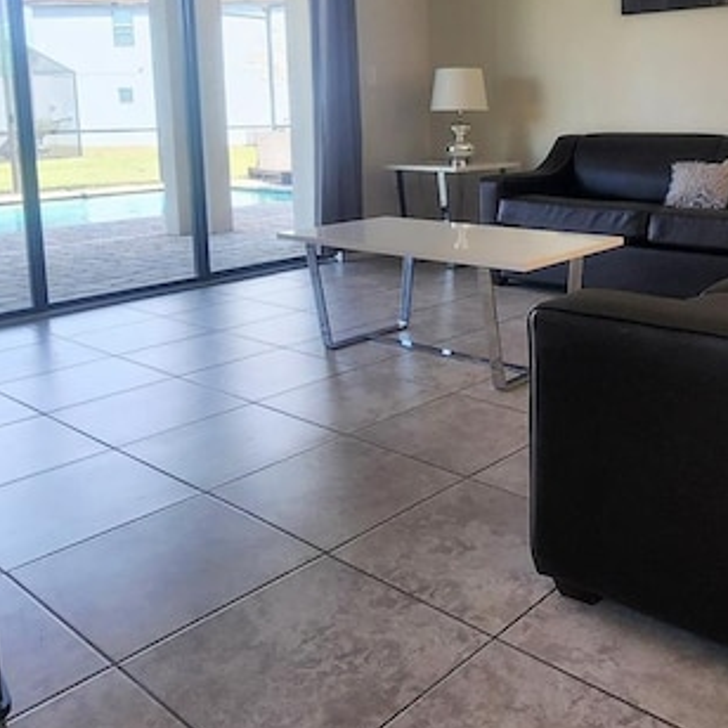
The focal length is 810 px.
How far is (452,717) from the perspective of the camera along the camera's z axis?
1.42m

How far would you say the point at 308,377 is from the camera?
311 cm

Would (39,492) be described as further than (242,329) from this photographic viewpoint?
No

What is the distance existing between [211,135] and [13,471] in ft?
13.5

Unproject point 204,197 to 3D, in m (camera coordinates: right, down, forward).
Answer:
(-0.89, -0.96, 4.68)

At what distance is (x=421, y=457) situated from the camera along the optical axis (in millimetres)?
2365

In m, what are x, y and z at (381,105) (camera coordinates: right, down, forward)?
(0.12, -1.74, 5.26)

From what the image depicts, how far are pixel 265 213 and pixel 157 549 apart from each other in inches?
205

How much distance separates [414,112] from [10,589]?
429cm

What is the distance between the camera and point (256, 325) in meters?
3.91

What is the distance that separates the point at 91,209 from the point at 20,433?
3.48 meters

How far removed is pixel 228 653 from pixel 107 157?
15.0 feet

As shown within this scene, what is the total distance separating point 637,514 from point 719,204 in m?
2.79

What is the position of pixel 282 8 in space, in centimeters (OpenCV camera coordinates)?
(-59, -253, 556)

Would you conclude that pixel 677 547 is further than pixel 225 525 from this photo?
No

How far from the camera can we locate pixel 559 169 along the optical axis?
4465mm

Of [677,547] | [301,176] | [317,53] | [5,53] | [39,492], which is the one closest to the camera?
[677,547]

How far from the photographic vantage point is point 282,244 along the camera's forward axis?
18.8ft

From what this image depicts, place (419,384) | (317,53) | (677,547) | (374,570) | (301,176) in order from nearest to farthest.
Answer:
(677,547) → (374,570) → (419,384) → (317,53) → (301,176)

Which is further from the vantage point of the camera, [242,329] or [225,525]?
[242,329]

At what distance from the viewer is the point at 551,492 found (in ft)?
5.18

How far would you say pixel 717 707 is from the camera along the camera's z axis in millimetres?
1363

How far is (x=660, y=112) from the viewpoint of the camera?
428 cm
